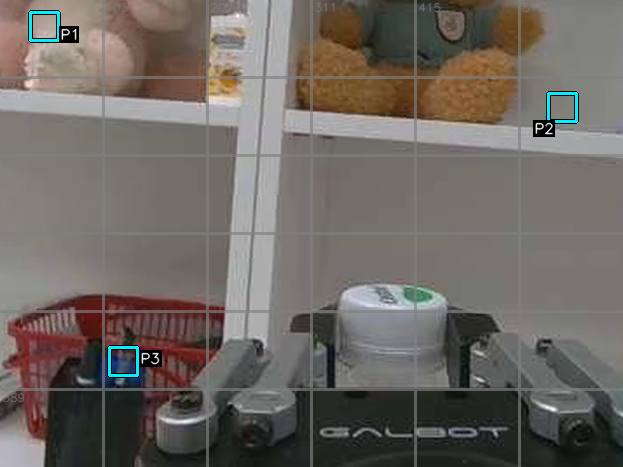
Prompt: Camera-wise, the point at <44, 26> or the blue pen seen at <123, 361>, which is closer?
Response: The blue pen seen at <123, 361> is nearer.

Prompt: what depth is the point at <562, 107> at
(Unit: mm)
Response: Maybe 742 millimeters.

